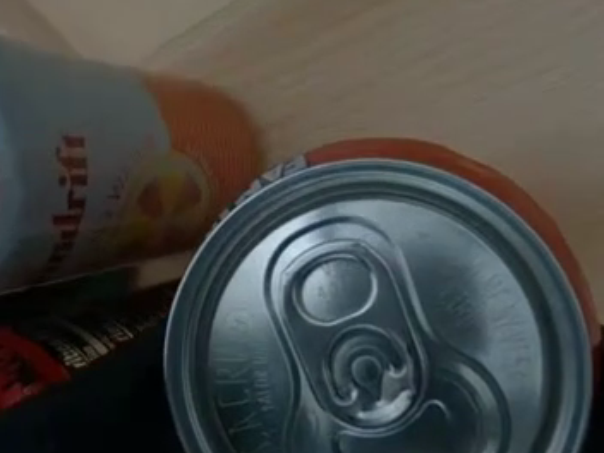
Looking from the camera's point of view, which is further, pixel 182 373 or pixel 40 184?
pixel 40 184

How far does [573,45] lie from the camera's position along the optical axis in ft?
0.56

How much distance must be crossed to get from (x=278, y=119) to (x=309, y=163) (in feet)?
0.46

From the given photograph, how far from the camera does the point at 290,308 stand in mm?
81

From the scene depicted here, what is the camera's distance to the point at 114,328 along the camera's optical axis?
0.469 feet

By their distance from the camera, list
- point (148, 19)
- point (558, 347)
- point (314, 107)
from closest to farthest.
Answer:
point (558, 347)
point (314, 107)
point (148, 19)

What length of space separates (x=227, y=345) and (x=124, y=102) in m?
0.10

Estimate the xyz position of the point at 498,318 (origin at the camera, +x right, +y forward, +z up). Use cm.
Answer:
(2.7, 7.4, -1.3)

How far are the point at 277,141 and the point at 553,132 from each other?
0.10 meters

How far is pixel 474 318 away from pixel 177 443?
0.166 ft

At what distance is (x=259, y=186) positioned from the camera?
0.08 metres

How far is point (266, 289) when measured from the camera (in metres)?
0.08

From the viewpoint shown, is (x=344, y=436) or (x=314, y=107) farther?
(x=314, y=107)

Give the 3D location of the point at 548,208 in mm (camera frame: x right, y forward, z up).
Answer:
(81, 179, 6)

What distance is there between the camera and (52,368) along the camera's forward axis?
123 millimetres

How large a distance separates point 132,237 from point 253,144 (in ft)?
0.24

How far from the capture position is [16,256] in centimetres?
13.1

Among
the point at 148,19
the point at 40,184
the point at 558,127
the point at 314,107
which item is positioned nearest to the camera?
the point at 40,184

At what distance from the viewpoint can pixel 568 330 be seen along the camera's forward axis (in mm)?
72

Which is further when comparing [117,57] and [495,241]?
[117,57]

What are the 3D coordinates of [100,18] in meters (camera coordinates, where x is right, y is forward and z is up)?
(-0.105, 0.297, 0.109)

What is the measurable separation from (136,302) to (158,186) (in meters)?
0.03

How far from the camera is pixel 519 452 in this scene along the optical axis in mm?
73
